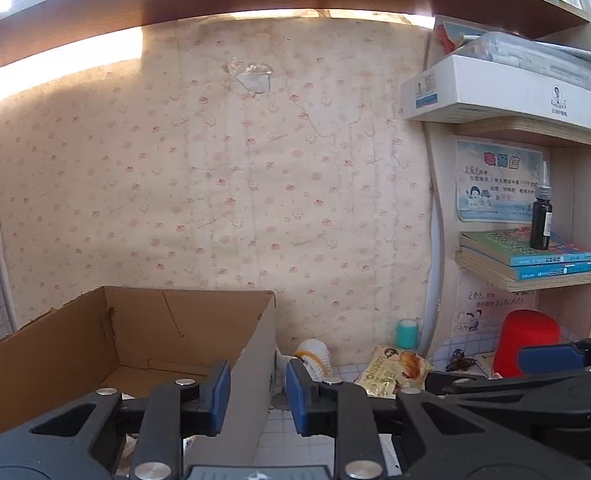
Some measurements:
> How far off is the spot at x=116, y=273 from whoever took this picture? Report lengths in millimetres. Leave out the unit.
397
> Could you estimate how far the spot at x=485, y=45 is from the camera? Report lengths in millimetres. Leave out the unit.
236
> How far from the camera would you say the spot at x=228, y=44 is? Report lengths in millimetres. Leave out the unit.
349
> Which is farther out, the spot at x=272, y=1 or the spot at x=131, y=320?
spot at x=131, y=320
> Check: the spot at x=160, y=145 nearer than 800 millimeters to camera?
Yes.
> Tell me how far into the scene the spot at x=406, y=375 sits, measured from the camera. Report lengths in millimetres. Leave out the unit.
344
